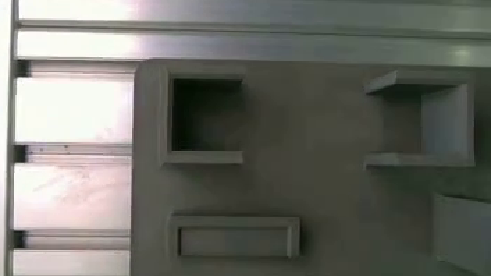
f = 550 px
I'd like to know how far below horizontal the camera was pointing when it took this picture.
84°
